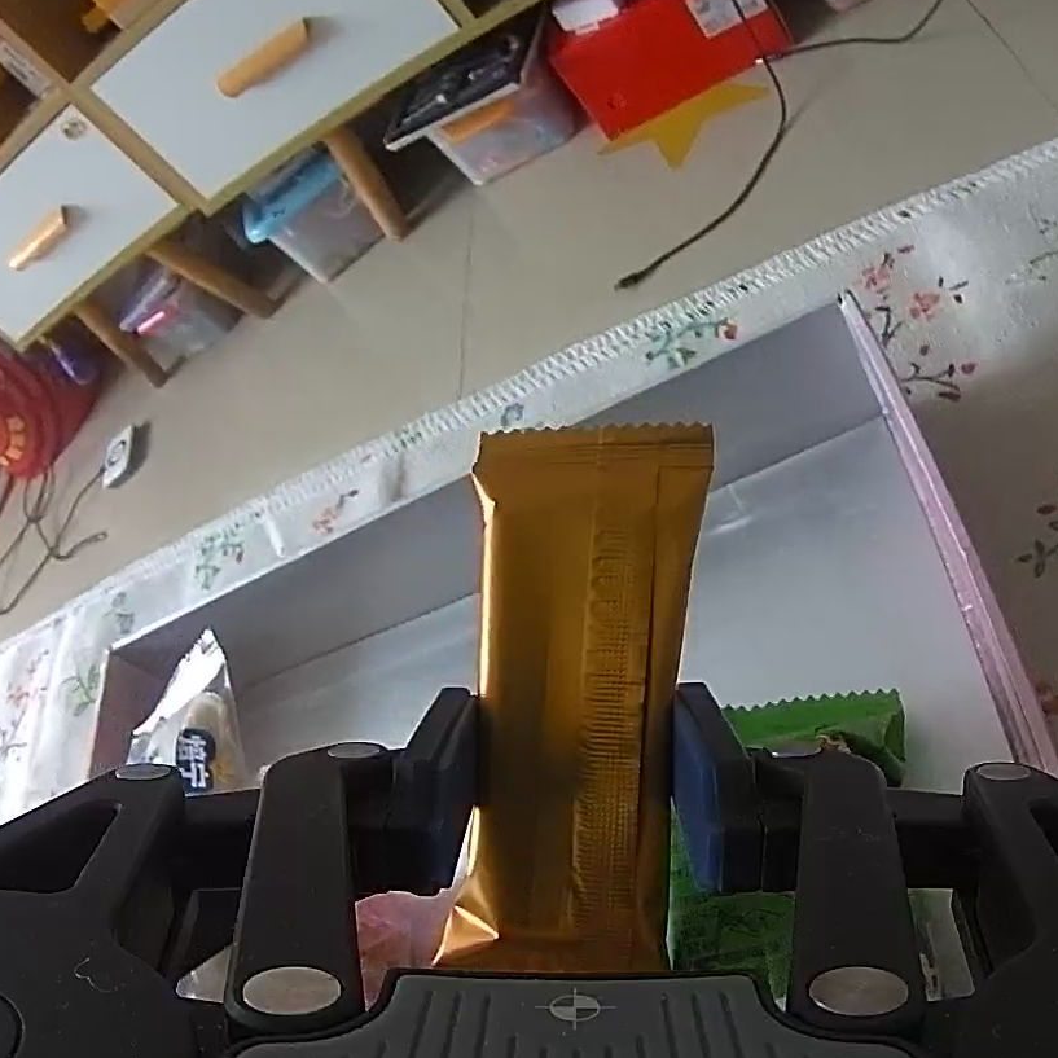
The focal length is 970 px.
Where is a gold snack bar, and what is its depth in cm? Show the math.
Pixel: (584, 658)
Edge pixels: (479, 689), (670, 702)
Size in the image = sqrt((670 - 479)**2 + (702 - 689)**2) = 191 px
Physical size ~ 2.5 cm
Distance from the camera = focal length * physical size / size in the image = 970 * 2.5 / 191 = 12.7 cm
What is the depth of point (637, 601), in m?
0.122
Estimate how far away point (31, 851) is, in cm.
7.0
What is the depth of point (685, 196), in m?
0.866
